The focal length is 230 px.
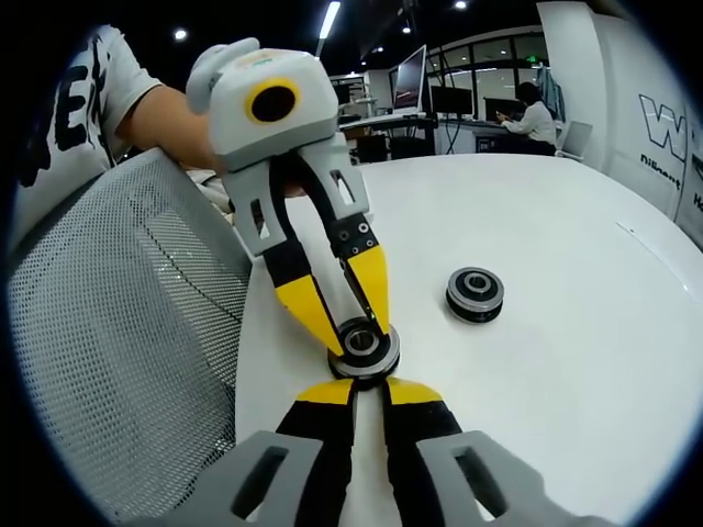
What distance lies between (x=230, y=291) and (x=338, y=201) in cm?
16.0

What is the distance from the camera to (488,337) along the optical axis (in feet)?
0.44

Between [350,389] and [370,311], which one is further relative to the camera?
[370,311]

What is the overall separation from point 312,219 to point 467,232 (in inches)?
8.07

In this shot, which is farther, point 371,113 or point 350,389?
point 371,113

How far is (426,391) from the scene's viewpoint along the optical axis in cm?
9.0

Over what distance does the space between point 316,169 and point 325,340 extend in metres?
0.09

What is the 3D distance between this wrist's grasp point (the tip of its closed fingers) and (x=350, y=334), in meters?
0.03

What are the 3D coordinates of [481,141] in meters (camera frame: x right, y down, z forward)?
(1.046, -1.121, 1.604)

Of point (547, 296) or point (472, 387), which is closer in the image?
point (472, 387)

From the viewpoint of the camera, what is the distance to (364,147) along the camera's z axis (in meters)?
3.27

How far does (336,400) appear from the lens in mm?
86

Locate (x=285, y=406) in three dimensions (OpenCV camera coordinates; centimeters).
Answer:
(-4.6, 8.2, 11.7)

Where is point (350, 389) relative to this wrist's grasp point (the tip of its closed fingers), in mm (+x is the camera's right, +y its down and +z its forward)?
(-9, -8, -30)

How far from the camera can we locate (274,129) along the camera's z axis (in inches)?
3.44

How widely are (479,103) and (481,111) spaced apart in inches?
6.15

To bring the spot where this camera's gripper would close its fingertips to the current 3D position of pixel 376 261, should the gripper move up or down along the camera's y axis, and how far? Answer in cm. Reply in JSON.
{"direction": "up", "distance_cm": 6.6}

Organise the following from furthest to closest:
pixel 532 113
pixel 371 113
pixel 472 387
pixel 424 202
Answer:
pixel 371 113 > pixel 532 113 > pixel 424 202 > pixel 472 387

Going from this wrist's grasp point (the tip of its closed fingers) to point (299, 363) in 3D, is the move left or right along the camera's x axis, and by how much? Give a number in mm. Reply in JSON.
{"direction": "left", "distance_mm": 45}

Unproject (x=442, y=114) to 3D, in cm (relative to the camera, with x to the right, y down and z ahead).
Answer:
(87.8, -168.8, 201.3)

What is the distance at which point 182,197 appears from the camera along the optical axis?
0.19m

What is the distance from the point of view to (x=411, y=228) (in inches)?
10.18

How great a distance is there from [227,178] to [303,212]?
238mm

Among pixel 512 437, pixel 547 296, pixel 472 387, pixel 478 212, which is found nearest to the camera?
pixel 512 437

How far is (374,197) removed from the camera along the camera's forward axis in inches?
13.79

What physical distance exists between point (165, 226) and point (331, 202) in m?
0.17

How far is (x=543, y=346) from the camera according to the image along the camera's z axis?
116 millimetres
